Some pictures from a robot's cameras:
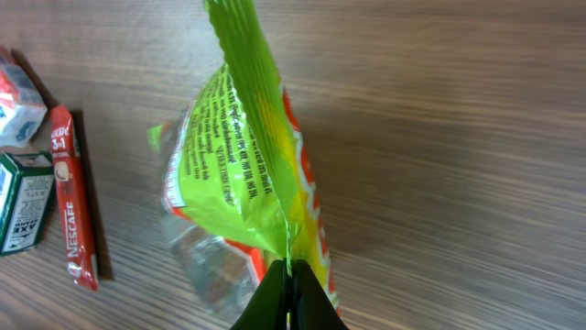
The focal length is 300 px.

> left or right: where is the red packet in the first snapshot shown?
Left
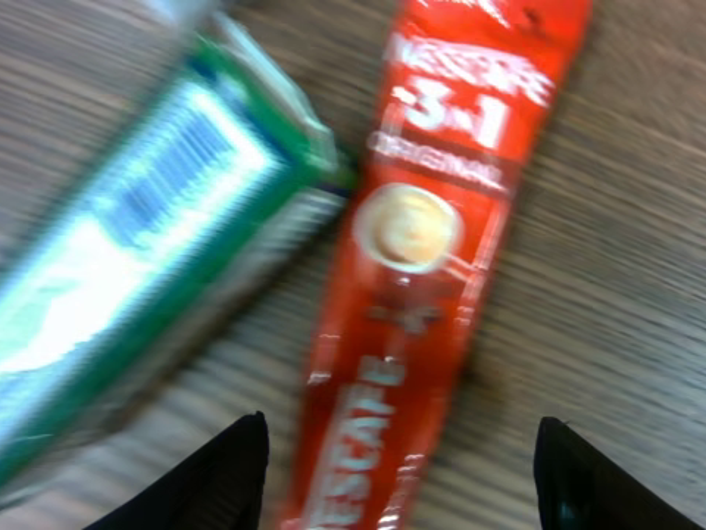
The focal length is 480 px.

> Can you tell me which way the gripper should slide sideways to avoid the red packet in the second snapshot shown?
Left
